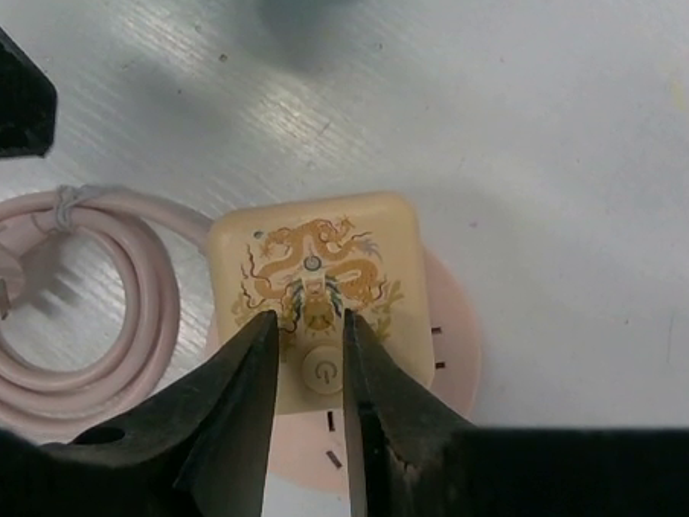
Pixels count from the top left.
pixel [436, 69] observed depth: 0.244 metres
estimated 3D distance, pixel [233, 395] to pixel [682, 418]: 0.216 metres
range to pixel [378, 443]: 0.076 metres
